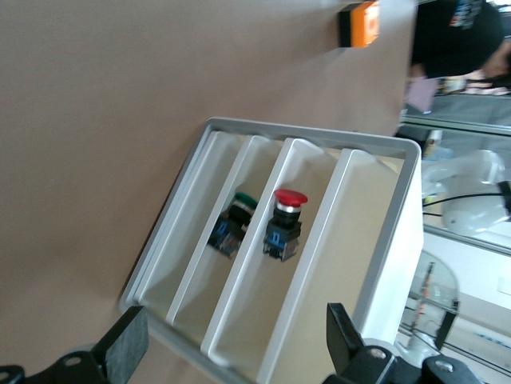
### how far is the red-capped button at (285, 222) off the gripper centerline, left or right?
right by 4.1 cm

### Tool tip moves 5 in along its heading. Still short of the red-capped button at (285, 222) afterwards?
yes

